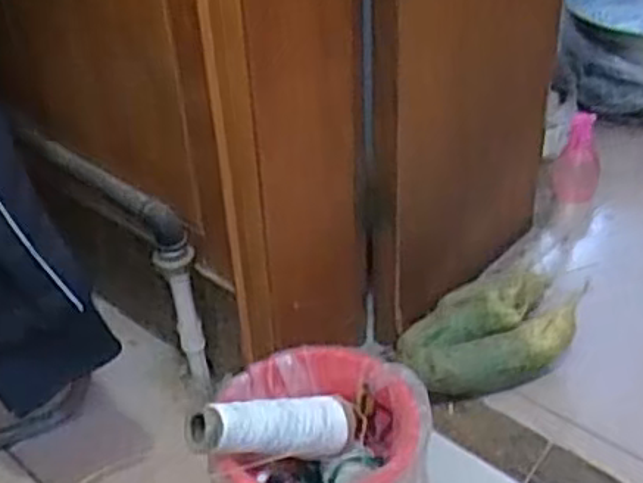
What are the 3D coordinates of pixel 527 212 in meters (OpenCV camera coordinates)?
(0.356, -0.050, 1.461)

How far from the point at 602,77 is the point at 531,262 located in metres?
0.51

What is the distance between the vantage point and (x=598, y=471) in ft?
3.46

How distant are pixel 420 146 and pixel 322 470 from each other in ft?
1.39

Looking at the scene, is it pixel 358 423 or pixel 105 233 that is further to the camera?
pixel 105 233

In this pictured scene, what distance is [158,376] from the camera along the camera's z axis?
120.2cm

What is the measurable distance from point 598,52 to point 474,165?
0.68m

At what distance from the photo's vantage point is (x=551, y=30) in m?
1.38

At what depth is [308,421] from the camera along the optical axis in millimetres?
924

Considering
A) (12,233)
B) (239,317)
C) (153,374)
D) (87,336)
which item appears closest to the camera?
(12,233)

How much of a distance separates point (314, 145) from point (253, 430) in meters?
0.33

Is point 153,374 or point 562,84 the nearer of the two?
point 153,374

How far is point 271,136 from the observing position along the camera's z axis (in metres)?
0.90

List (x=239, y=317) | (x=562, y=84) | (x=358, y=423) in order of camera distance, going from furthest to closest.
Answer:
(x=562, y=84)
(x=239, y=317)
(x=358, y=423)

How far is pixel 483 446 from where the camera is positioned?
111.1cm

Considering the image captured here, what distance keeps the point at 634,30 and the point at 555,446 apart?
108.2 centimetres

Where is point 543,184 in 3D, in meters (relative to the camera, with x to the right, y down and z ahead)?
(0.411, -0.105, 1.565)

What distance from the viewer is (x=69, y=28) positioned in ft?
3.58

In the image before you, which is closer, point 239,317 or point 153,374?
point 239,317

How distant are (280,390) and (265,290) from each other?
0.402ft

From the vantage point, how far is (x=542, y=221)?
59.25 inches

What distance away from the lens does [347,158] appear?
40.55 inches

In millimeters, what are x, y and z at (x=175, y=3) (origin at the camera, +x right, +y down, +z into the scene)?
(-155, -252, 879)
